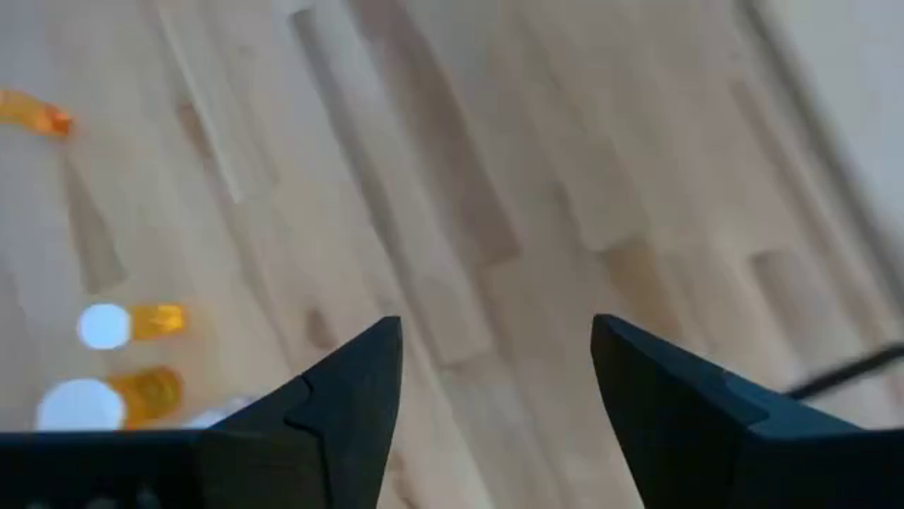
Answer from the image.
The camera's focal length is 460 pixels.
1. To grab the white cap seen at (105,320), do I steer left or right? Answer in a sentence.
Relative to the gripper, the white cap seen at (105,320) is on the left.
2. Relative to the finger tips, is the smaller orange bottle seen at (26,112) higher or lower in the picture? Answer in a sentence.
In the picture, the smaller orange bottle seen at (26,112) appears higher than the finger tips.
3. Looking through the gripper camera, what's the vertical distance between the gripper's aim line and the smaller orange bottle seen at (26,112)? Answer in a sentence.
In the eye-in-hand camera, the up/down gap between the gripper's aim and the smaller orange bottle seen at (26,112) is 38 mm up.
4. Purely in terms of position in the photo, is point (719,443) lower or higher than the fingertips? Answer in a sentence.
Point (719,443) is lower in the photo.
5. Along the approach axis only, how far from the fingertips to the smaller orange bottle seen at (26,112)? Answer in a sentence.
Looking down the gripper's axis, the fingertips are behind the smaller orange bottle seen at (26,112) by 224 mm.
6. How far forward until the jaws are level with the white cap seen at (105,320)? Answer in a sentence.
To be level with the white cap seen at (105,320), the gripper must still advance 140 mm.
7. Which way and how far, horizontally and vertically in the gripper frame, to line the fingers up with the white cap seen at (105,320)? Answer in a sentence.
In the gripper frame, pointing the fingers straight at the white cap seen at (105,320) calls for a shift of 220 mm left and 74 mm down.
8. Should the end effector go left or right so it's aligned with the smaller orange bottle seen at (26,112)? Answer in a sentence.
Compared with the jaws, the smaller orange bottle seen at (26,112) is off to the left.
